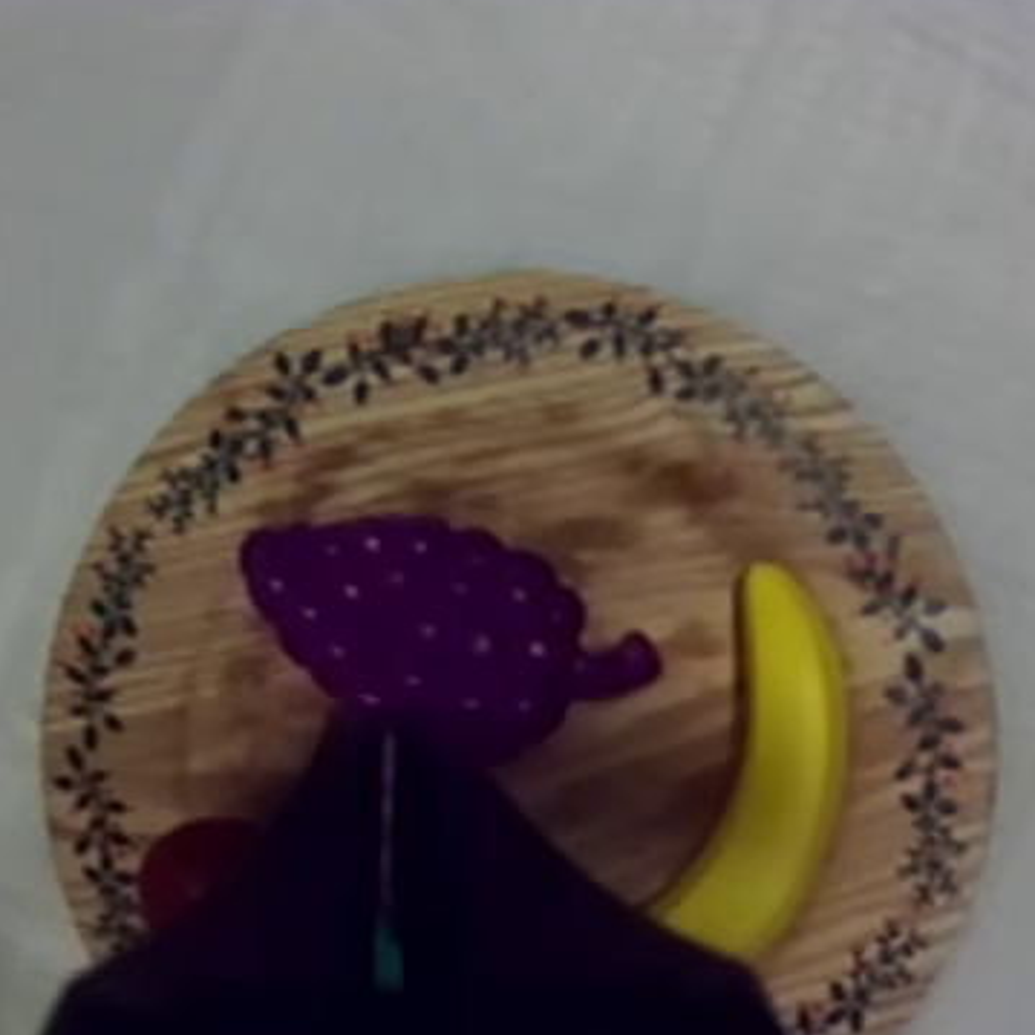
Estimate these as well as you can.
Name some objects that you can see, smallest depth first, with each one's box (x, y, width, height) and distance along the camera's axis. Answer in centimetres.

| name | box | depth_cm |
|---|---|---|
| yellow toy banana | [652, 565, 196, 398] | 29.9 |
| purple toy grapes | [239, 516, 421, 248] | 31.6 |

